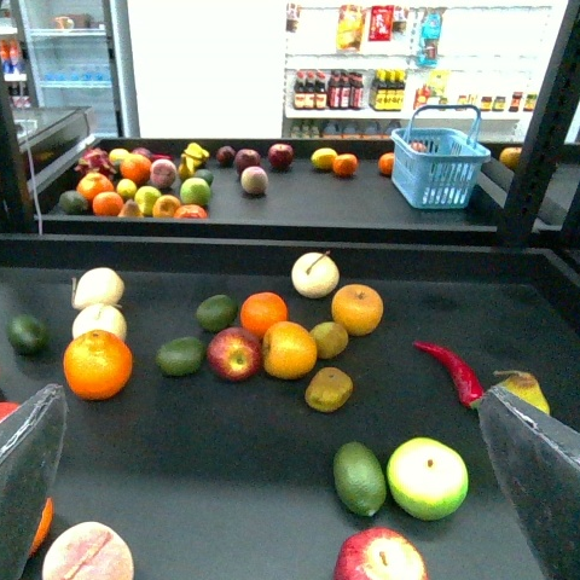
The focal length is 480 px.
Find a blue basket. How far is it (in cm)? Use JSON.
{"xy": [438, 178], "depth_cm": 147.3}
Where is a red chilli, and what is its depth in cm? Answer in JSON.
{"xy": [469, 389], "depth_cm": 69.6}
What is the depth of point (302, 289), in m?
0.961
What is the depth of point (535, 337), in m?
0.845
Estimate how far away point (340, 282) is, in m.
1.038
